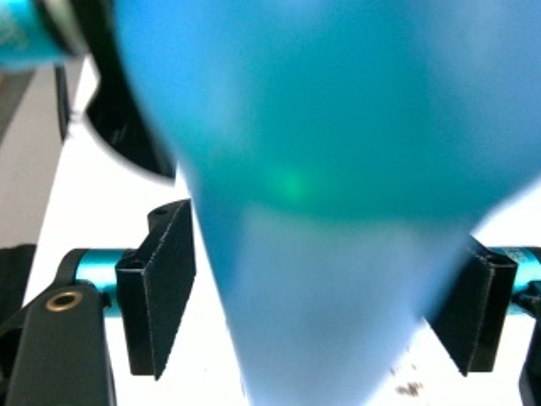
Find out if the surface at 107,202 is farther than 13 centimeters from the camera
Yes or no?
yes
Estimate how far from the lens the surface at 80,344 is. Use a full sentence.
Looking through the camera, the surface at 80,344 is about 5.0 centimeters away.
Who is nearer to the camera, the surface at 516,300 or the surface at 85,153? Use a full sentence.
Checking the surface at 516,300 against the surface at 85,153, the one with less depth is the surface at 516,300.
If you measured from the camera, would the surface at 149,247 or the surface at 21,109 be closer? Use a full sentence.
The nearer to the camera, of the surface at 149,247 and the surface at 21,109, is the surface at 149,247.
